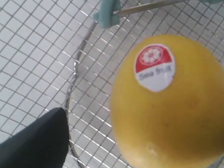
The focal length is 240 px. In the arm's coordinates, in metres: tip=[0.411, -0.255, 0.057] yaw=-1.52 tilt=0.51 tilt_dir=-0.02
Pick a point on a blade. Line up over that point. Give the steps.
Blade: pixel (157, 3)
Where the gripper would land: (148, 123)
Error right in the picture ≈ 0.007 m
Error up in the picture ≈ 0.069 m
Picture right, in the arm's axes = (cos(yaw), sin(yaw)) = (cos(-1.52), sin(-1.52)) = (0.051, -0.999)
Picture up, in the arm's axes = (-sin(yaw), cos(yaw)) = (0.999, 0.051)
Move = error right × picture right + error up × picture up = 0.007 × (0.051, -0.999) + 0.069 × (0.999, 0.051) = (0.069, -0.003) m
New position = tip + move = (0.411, -0.255) + (0.069, -0.003) = (0.480, -0.258) m
Length of the move = √(0.069² + (-0.003)²) = 0.069 m
Lined up before the move (within 0.02 m)? 0.069 ≥ 0.02, so no
